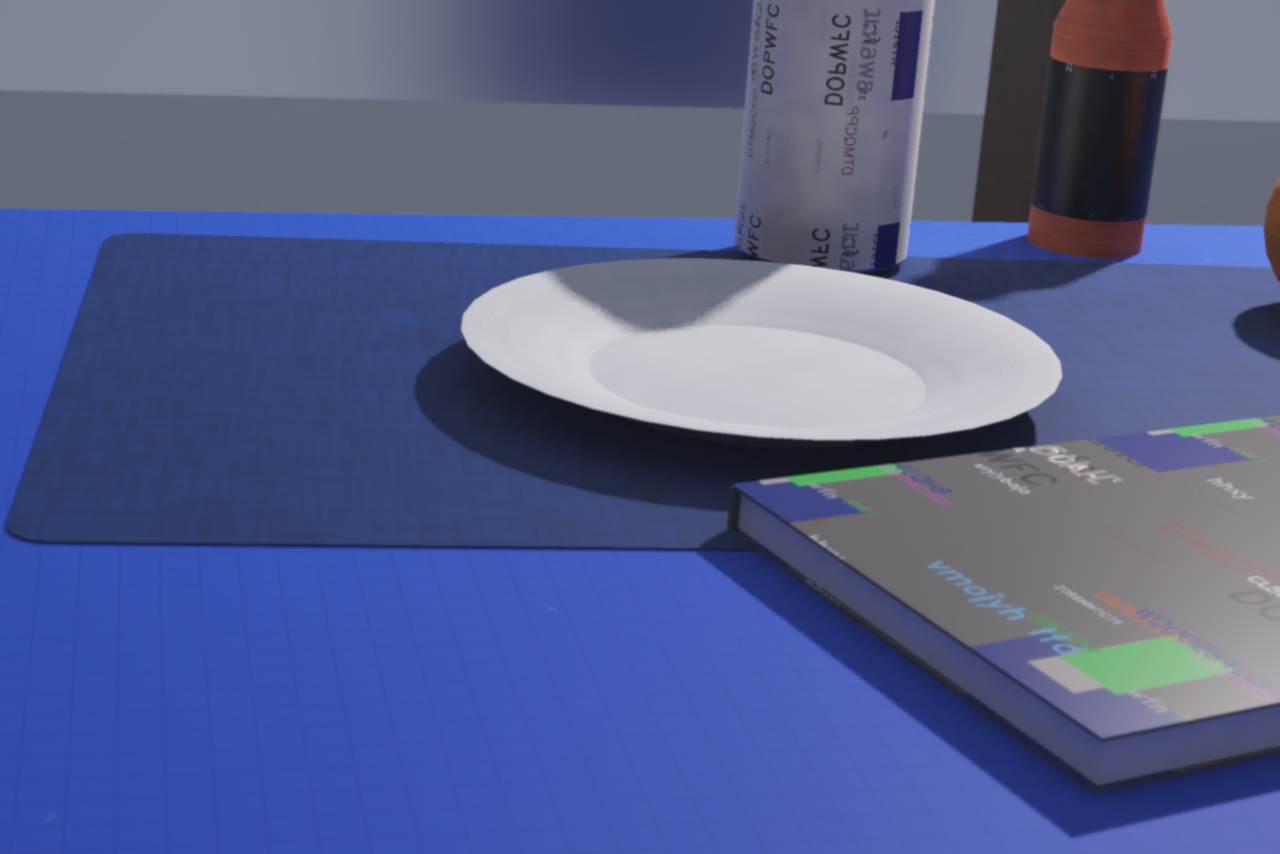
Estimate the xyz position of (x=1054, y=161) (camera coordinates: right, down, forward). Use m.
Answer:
(0.164, -0.105, 0.894)

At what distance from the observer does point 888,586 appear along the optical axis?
0.53 m

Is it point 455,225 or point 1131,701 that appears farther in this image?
point 455,225

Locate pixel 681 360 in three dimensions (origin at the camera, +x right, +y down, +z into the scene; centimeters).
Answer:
(1.3, -2.1, 71.6)

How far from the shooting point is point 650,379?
0.70m

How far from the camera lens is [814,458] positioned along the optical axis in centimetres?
65.0

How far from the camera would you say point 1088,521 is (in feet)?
1.90

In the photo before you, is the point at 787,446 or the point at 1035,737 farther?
the point at 787,446

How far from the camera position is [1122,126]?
0.88 metres

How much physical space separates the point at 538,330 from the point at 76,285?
17.0 centimetres

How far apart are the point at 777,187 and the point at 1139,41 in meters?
0.16

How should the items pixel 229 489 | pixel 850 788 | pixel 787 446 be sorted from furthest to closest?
pixel 787 446
pixel 229 489
pixel 850 788

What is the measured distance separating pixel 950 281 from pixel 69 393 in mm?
342

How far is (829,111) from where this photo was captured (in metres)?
0.81

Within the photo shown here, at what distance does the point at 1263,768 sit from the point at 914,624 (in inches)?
3.34

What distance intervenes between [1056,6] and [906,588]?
132.65 inches

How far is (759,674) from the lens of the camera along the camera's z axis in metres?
0.51

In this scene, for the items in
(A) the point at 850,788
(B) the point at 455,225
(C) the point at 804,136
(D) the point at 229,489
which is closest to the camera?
(A) the point at 850,788

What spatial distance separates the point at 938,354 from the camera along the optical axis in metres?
0.73

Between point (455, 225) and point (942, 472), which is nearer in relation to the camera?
point (942, 472)

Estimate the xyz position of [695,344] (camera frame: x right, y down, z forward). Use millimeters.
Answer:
(18, -27, 734)

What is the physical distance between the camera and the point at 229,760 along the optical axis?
457mm
